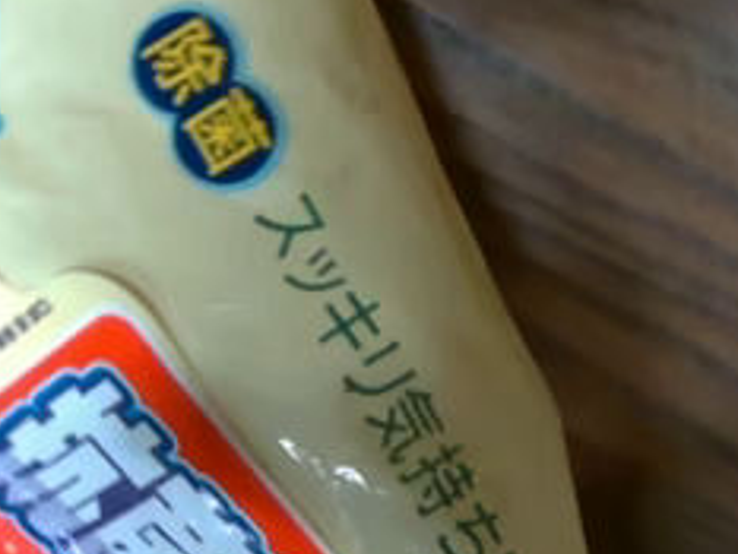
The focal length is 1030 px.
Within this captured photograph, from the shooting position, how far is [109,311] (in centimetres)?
11.5

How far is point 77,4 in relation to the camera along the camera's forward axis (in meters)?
0.12

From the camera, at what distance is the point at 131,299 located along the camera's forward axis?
4.49 inches

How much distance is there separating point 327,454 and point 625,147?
60 millimetres

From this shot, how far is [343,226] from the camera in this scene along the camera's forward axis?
11.2cm

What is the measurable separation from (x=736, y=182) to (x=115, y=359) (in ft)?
0.27

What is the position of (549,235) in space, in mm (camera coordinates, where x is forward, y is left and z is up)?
(144, -26, 6)

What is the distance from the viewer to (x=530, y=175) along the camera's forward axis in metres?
0.14

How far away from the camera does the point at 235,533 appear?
11.8cm

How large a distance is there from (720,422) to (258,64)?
8.3 centimetres

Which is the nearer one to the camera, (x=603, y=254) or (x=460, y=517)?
(x=460, y=517)

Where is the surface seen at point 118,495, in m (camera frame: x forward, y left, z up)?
(0.120, 0.029, -0.025)

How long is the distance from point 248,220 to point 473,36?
1.84 inches

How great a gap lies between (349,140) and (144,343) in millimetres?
32

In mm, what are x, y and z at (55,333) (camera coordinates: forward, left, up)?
(117, 34, -6)

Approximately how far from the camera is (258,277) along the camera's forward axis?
0.11 m

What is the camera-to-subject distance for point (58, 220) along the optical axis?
0.12 m

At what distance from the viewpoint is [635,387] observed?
0.479 feet

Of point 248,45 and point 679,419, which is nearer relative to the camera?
point 248,45

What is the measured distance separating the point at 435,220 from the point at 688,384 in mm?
51

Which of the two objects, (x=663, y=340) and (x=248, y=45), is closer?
(x=248, y=45)
